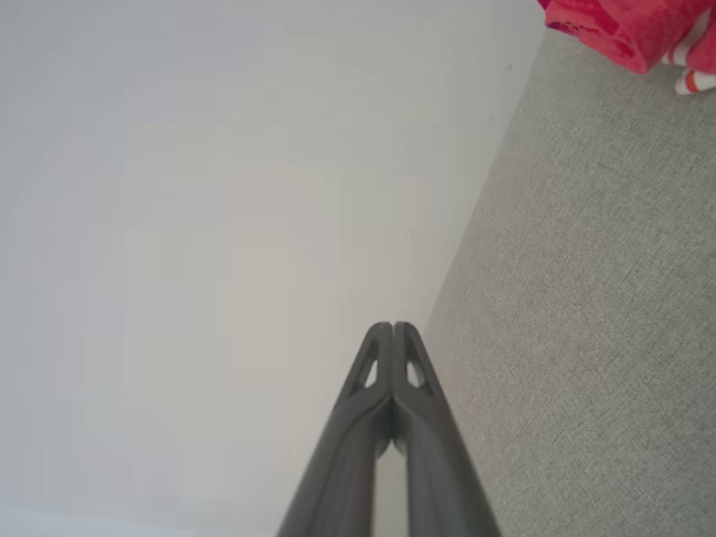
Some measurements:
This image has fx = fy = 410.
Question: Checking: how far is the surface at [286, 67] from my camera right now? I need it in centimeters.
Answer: ~56.9 centimeters

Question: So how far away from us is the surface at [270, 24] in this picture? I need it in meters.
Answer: ~0.551 meters

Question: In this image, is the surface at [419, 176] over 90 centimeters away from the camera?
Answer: no

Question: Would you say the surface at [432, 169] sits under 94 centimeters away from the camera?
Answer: yes

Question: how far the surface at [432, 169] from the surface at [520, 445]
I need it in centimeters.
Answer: ~47.3 centimeters

